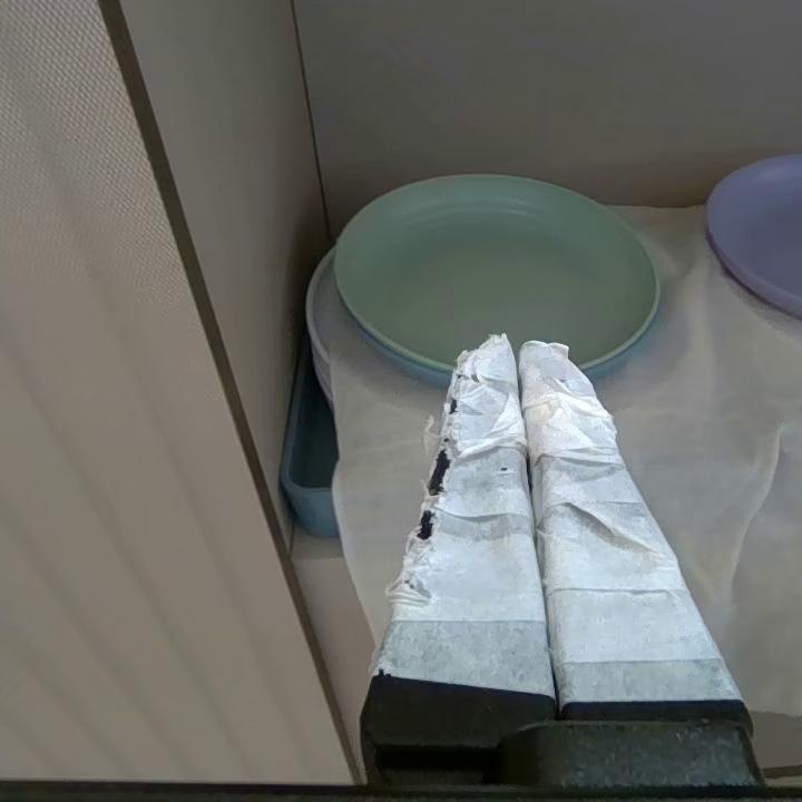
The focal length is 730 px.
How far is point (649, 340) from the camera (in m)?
0.416
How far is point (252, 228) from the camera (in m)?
0.336
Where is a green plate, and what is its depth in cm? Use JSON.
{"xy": [477, 254], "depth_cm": 46.7}
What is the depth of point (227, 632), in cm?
39.4
